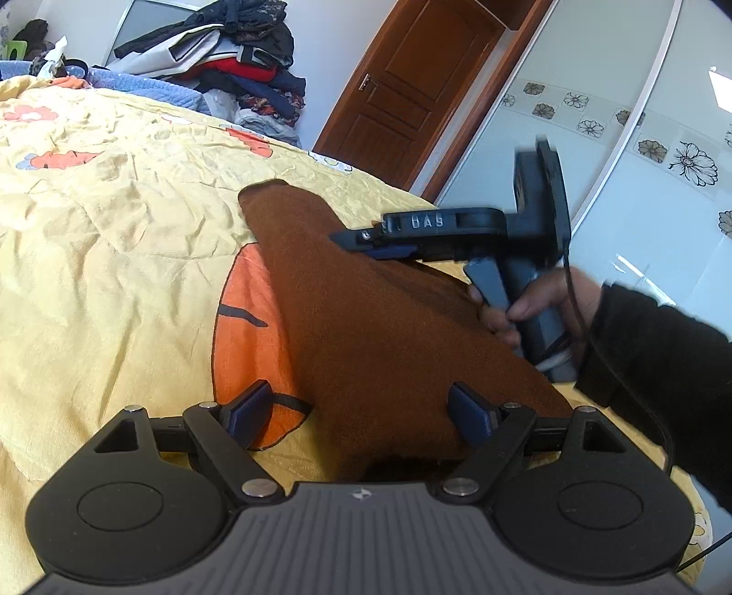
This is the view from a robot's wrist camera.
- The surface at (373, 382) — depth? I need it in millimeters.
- 148mm
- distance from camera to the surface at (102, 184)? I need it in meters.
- 0.216m
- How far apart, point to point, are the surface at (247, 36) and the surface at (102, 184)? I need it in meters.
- 1.820m
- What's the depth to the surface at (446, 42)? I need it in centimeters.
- 207.2cm
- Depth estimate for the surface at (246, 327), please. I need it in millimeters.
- 186mm
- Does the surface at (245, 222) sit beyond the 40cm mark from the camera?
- no
